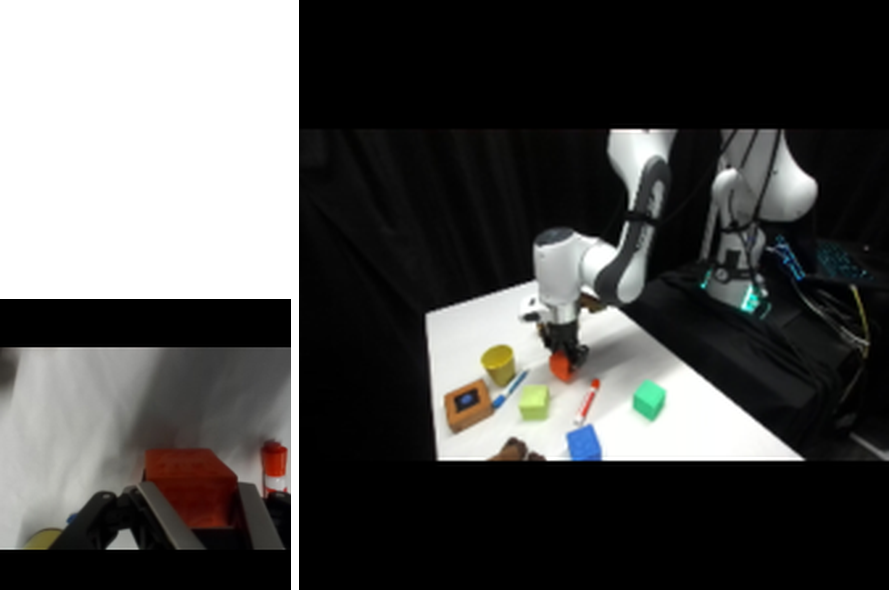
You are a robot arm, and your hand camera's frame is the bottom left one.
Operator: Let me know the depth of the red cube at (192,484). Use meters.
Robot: 0.116 meters
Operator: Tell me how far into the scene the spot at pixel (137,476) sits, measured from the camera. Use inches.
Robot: 7.5 inches
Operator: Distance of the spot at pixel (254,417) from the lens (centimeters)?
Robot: 17.2 centimeters
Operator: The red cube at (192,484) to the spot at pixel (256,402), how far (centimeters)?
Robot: 10.3 centimeters
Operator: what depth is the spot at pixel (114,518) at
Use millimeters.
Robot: 104 millimeters
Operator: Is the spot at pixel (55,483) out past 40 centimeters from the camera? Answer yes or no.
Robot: no
